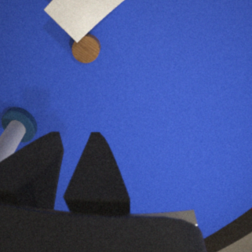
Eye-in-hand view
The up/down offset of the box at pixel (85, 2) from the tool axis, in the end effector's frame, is 2.6 inches up.
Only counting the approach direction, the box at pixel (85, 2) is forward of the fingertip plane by 7.5 inches.
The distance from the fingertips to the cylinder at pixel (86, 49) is 10.2 inches.
